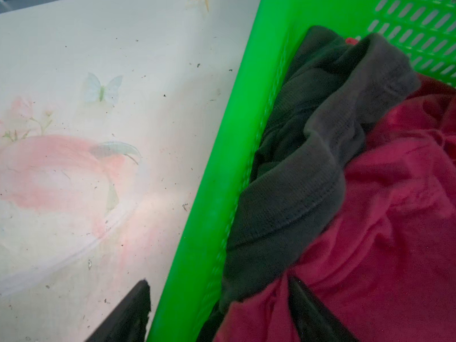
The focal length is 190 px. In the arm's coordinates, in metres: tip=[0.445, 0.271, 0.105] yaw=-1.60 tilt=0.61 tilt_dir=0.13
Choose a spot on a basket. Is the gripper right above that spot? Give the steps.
Basket: pixel (436, 30)
Going straight down, the gripper lands at: (223, 247)
Gap right in the picture ≈ 0.159 m
Gap up in the picture ≈ 0.154 m
Picture right, in the arm's axes = (cos(yaw), sin(yaw)) = (cos(-1.60), sin(-1.60)) = (-0.029, -1.000)
Picture up, in the arm's axes = (-sin(yaw), cos(yaw)) = (1.000, -0.029)
Move = gap right × picture right + gap up × picture up = 0.159 × (-0.029, -1.000) + 0.154 × (1.000, -0.029) = (0.149, -0.163) m
Goal = tip + move = (0.445, 0.271) + (0.149, -0.163) = (0.594, 0.108) m
Distance to move = √(0.149² + (-0.163)²) = 0.221 m
Lined up (within 0.02 m)? 0.221 ≥ 0.02, so no
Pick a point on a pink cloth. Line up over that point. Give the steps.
Pink cloth: pixel (392, 267)
Going straight down, the gripper lands at: (223, 247)
Gap right in the picture ≈ 0.115 m
Gap up in the picture ≈ -0.002 m
Picture right, in the arm's axes = (cos(yaw), sin(yaw)) = (cos(-1.60), sin(-1.60)) = (-0.029, -1.000)
Picture up, in the arm's axes = (-sin(yaw), cos(yaw)) = (1.000, -0.029)
Move = gap right × picture right + gap up × picture up = 0.115 × (-0.029, -1.000) + (-0.002) × (1.000, -0.029) = (-0.005, -0.115) m
Goal = tip + move = (0.445, 0.271) + (-0.005, -0.115) = (0.440, 0.156) m
Distance to move = √((-0.005)² + (-0.115)²) = 0.115 m
Lined up to begin with (within 0.02 m)? 0.115 ≥ 0.02, so no
